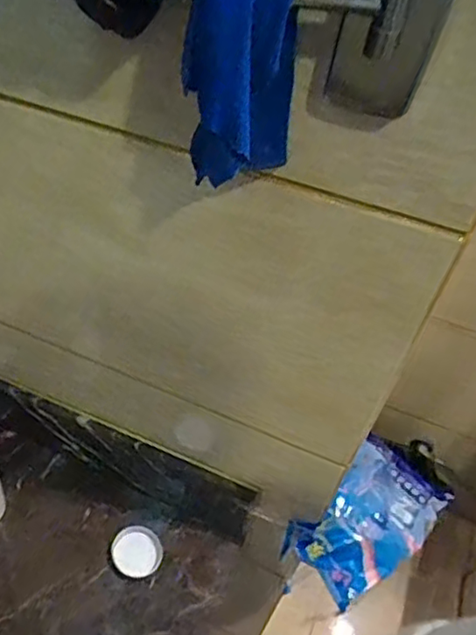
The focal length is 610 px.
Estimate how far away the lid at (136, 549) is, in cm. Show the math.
Edge pixels: (136, 525), (136, 579)
Actual span ~ 6.6 cm
Span in the image = 579 - 525 = 54 px
Distance = focal length * actual span / span in the image = 610 * 6.6 / 54 = 74.6 cm
